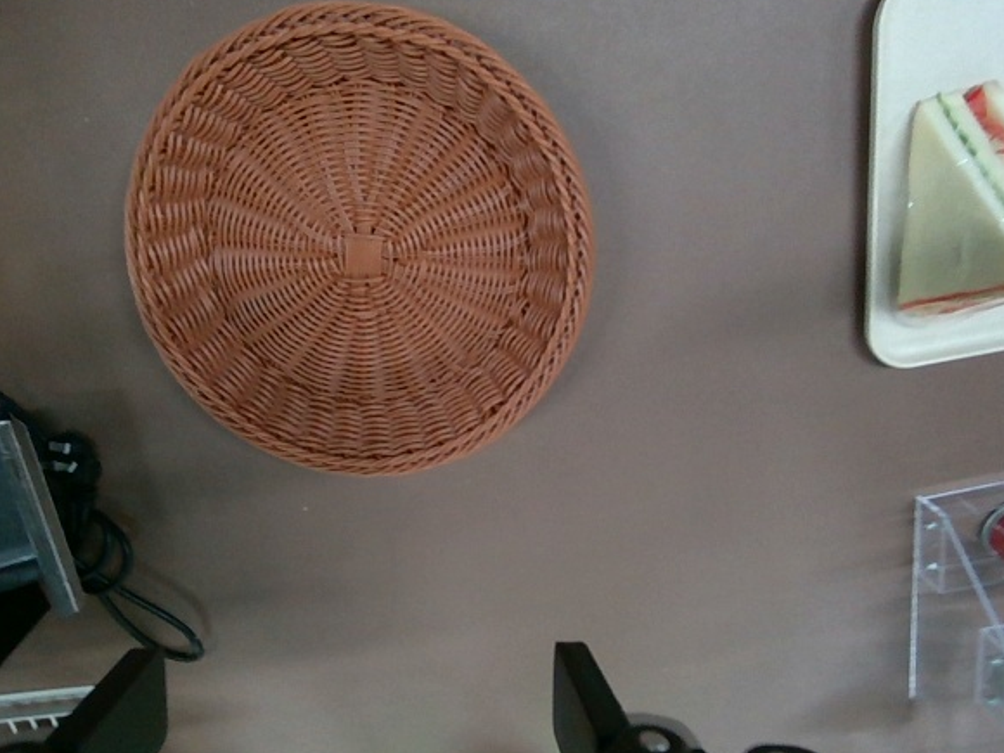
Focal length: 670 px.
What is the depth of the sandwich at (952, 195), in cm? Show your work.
Physical span ≈ 14.2 cm
Opposite edges: (952, 92), (952, 312)
Span in the image = 312 − 92 = 220 px
Distance = focal length × physical span ÷ span in the image = 670 × 14.2 ÷ 220 = 43.2 cm
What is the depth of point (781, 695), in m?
0.621
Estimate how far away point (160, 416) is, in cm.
51.5
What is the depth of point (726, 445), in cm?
52.7
